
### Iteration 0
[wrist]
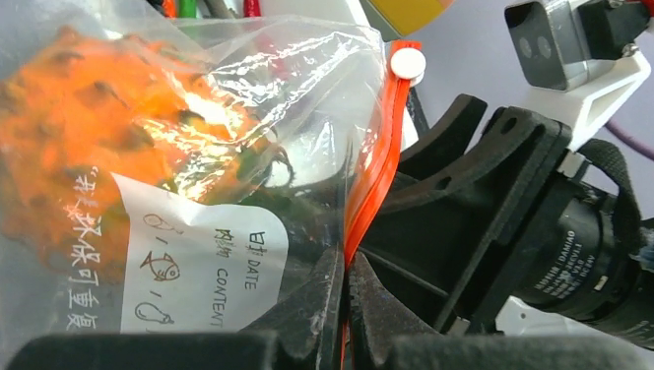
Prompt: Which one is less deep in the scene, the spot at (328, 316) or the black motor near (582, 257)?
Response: the spot at (328, 316)

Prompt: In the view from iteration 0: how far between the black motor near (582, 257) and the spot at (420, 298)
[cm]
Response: 7.2 centimetres

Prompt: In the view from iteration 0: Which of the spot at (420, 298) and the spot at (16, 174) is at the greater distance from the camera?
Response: the spot at (420, 298)


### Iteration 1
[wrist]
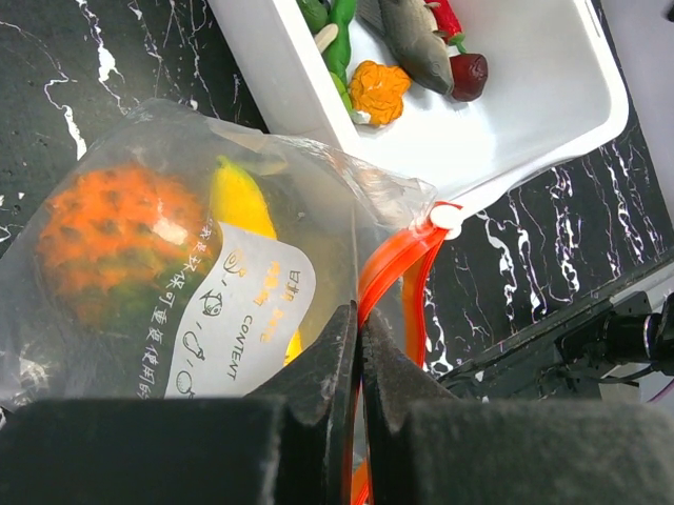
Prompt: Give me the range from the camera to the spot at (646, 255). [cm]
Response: 63.9 centimetres

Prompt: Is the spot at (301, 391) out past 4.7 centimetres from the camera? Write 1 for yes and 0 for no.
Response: 1

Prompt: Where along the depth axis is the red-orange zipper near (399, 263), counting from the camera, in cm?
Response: 14.0 centimetres


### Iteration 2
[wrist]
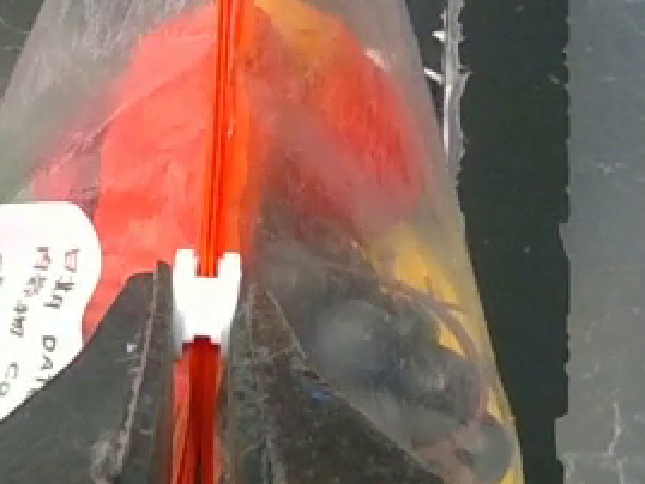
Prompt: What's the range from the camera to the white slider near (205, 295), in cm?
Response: 13.9 centimetres

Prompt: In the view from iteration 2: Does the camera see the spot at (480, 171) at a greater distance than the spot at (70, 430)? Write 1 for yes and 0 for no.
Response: 1

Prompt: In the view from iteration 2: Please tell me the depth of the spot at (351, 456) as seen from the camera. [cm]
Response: 8.8 centimetres

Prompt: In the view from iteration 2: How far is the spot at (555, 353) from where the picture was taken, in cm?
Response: 43.0 centimetres

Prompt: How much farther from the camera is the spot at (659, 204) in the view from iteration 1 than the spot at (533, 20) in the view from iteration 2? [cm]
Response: 19.8 centimetres

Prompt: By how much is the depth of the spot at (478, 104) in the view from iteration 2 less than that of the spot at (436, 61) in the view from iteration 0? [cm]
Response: 40.4 centimetres

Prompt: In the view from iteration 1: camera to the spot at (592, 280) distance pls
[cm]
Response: 57.6 centimetres

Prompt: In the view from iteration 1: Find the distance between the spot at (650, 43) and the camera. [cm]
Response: 67.7 centimetres

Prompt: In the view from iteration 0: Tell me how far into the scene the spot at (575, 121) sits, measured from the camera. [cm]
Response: 16.0 centimetres

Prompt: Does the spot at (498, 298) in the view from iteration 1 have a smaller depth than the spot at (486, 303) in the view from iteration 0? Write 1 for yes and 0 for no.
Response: 0

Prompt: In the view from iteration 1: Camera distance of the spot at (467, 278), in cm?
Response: 48.3 centimetres

